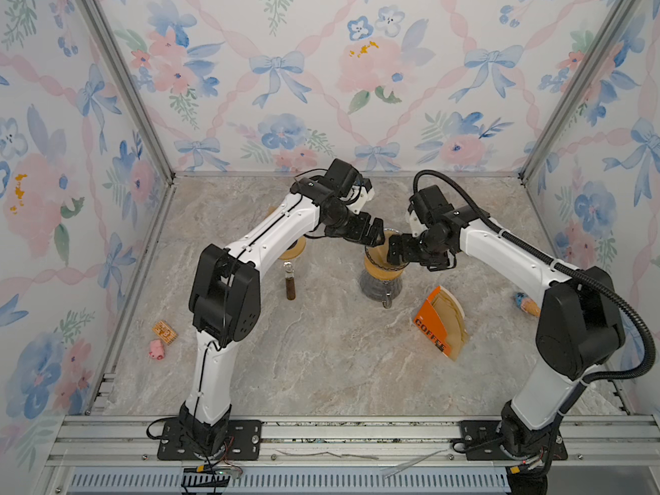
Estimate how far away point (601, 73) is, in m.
0.961
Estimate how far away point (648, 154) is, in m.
0.814
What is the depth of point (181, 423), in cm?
66.4
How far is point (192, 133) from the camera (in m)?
1.156
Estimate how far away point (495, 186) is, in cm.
123.2
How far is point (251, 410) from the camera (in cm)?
79.7
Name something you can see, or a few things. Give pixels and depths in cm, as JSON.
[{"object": "orange coffee filter pack", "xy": [442, 320], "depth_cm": 86.5}, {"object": "aluminium base rail", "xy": [391, 448], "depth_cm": 75.2}]
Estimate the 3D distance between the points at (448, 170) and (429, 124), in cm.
21.4
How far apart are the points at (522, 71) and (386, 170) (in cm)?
48.5
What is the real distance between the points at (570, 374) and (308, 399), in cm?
51.7
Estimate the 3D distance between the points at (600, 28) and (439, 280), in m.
0.736
